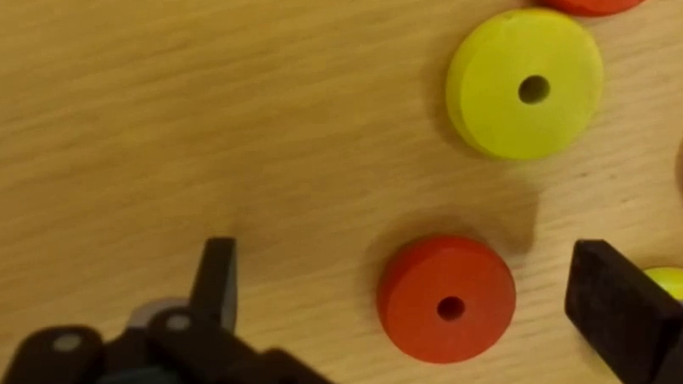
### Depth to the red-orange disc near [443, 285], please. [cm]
Approximately 16.8 cm.

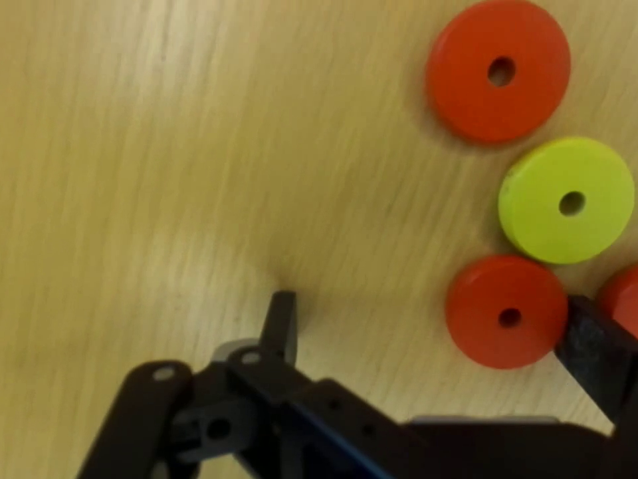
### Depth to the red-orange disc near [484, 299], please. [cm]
Approximately 14.6 cm.

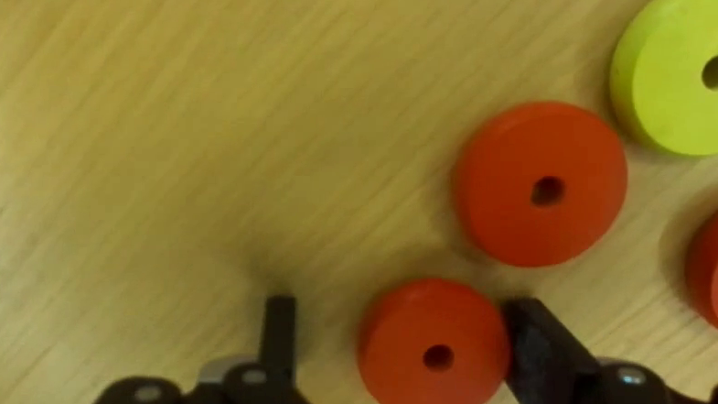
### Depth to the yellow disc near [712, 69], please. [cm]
Approximately 15.3 cm.

